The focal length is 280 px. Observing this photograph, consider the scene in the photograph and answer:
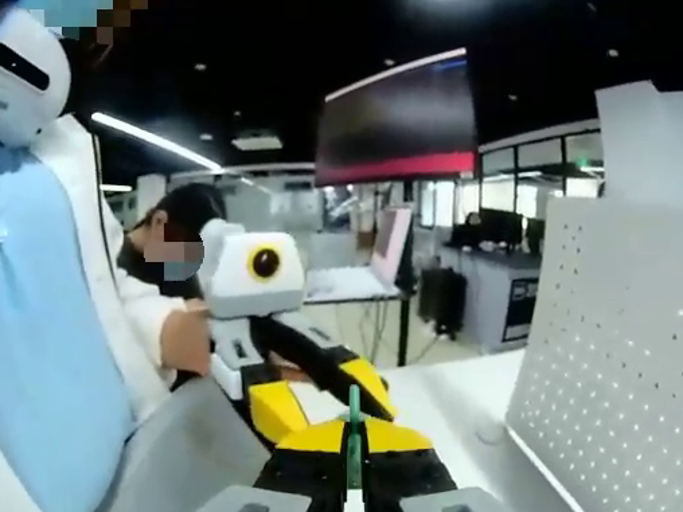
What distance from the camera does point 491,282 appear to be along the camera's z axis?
2.103 meters

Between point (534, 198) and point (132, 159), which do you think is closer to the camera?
point (534, 198)

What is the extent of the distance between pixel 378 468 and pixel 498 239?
9.885 ft

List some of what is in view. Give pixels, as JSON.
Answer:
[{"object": "green hook", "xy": [352, 454]}, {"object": "mounting plate", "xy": [659, 371]}]

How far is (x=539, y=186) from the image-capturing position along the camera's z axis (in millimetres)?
3303

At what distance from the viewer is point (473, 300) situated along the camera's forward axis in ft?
7.638

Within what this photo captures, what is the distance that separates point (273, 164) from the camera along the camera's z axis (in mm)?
4746

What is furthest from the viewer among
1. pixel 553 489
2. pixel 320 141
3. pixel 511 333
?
pixel 511 333

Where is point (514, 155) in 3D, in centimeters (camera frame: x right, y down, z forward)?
(270.6, -169.5, 375.4)

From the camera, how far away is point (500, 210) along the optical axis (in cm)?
259.4

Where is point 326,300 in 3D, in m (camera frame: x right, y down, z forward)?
(-0.041, 0.117, 0.749)

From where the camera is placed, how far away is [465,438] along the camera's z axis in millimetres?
349

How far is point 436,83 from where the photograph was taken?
0.600m

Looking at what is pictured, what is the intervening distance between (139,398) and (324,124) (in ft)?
3.171

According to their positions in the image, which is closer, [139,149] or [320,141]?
[320,141]

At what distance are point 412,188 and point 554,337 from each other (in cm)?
63.7

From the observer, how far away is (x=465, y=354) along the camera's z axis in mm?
2134

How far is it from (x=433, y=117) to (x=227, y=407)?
28.45 inches
